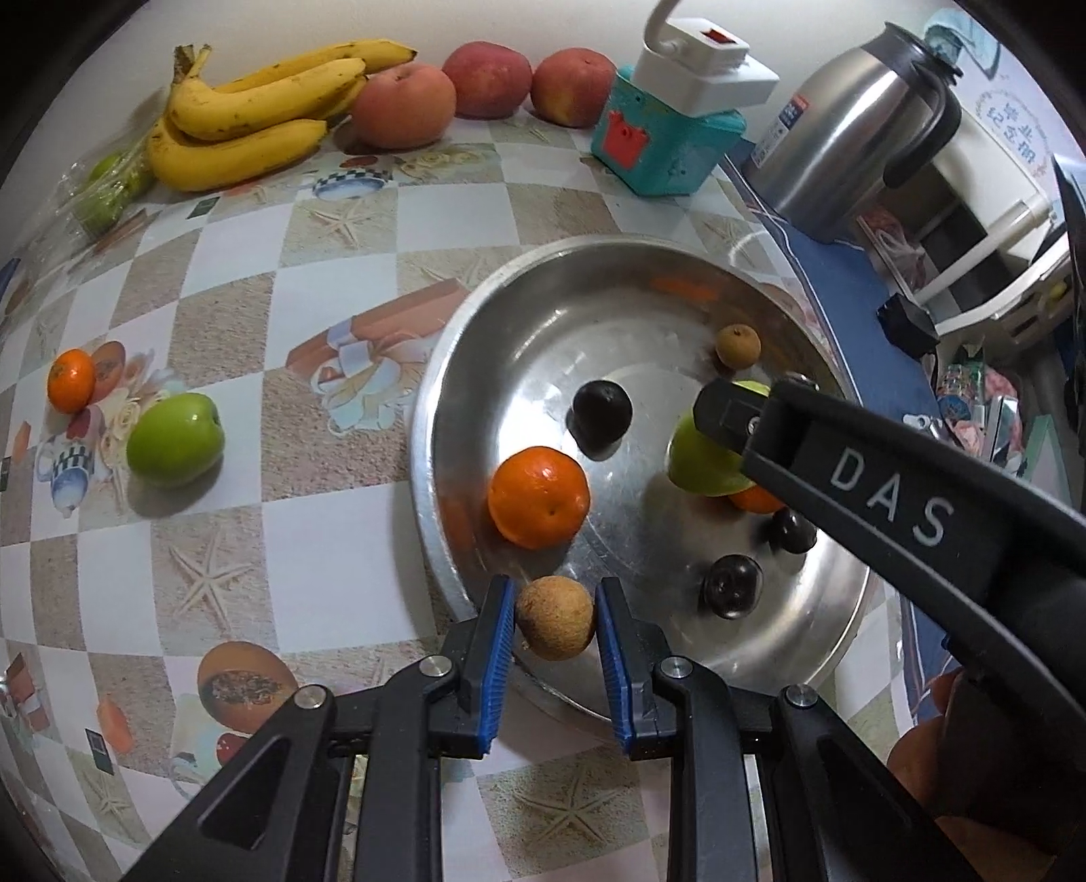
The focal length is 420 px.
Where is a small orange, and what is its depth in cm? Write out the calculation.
Location: (537, 494)
Endpoints: (490, 513), (586, 481)
Size in the image = √((586 - 490)² + (513 - 481)²) = 101 px
Actual size ≈ 3.6 cm
Distance = focal length · actual size / size in the image = 420 · 3.6 / 101 = 15.0 cm
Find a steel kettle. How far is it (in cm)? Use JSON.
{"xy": [812, 182], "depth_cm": 25.9}
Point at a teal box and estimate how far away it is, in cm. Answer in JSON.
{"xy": [662, 151], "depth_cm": 20.4}
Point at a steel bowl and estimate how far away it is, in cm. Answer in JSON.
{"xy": [631, 311], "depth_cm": 20.4}
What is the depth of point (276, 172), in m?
0.184
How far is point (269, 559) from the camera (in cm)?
13.9
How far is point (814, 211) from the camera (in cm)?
28.2
